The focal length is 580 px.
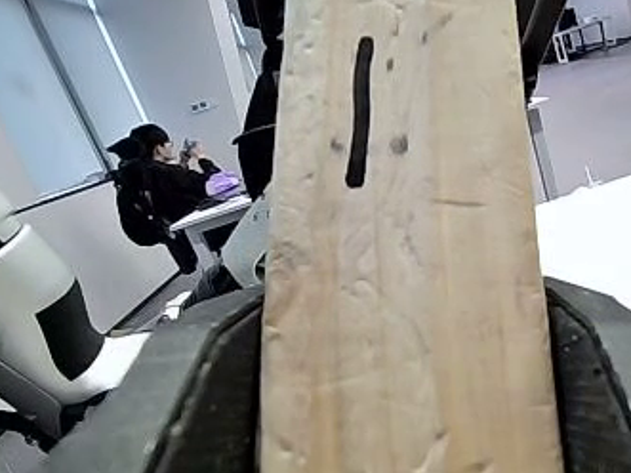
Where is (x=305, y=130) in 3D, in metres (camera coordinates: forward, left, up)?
(0.087, 0.001, 0.016)

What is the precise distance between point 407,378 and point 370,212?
0.93 inches

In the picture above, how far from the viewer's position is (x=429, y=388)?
7.3 cm

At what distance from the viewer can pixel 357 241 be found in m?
0.081

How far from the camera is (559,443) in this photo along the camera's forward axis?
6.8 cm

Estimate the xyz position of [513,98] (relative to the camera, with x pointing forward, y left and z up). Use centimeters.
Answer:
(8.3, -2.9, 2.0)

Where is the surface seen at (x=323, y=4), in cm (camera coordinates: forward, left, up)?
(9.3, -0.1, 3.6)

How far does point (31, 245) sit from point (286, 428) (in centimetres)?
33.4

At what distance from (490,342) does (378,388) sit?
0.016 m

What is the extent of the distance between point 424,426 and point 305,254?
28mm

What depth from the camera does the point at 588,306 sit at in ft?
0.234

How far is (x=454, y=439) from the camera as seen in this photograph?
2.75 inches

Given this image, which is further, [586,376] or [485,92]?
[485,92]

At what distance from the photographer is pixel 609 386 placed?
5.9cm

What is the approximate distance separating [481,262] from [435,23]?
0.127 ft

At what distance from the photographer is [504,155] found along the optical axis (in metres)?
0.081

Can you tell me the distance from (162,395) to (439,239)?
0.041 metres

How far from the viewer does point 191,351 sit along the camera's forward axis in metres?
0.069

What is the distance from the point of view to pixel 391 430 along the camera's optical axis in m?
0.072
